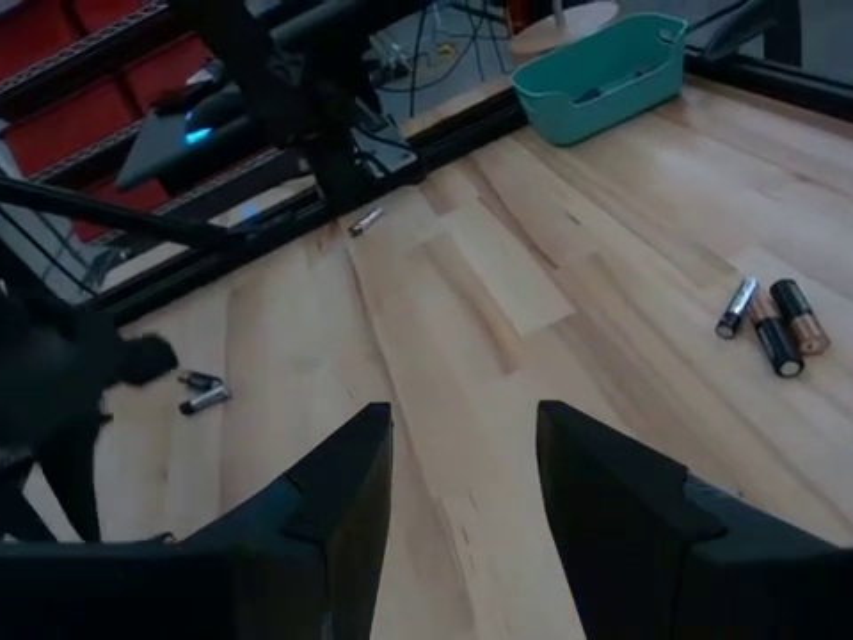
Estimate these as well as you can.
The battery near <791, 301> appears at a camera distance of 0.310 meters.
To reach the battery near <791, 301>, the hand has to go right.
